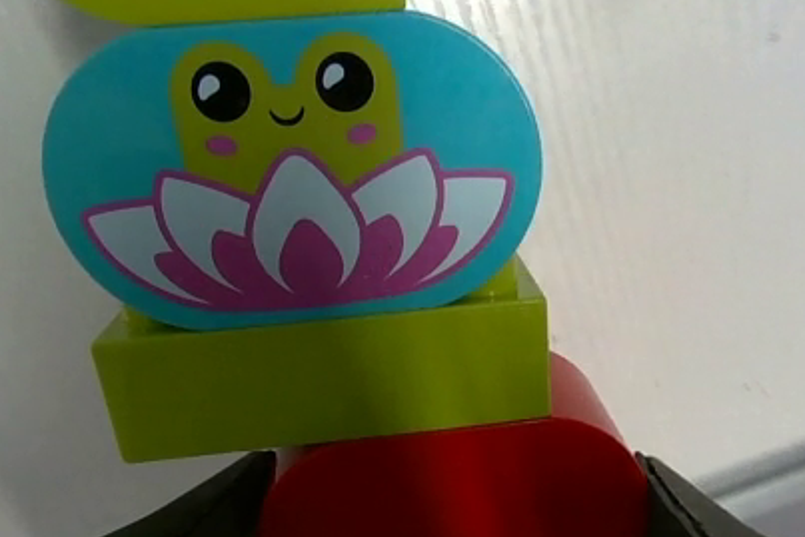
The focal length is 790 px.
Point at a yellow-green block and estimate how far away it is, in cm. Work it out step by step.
Pixel: (458, 366)
Endpoints: (103, 393), (546, 340)
Span in the image = sqrt((546 - 103)^2 + (393 - 340)^2) = 446 px
True span: about 6.2 cm
Depth = focal length * true span / span in the image = 790 * 6.2 / 446 = 11.0 cm
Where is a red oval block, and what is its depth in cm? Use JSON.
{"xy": [404, 536], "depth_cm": 12.4}
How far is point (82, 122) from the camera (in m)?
0.09
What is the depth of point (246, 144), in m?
0.10
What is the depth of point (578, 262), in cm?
17.3
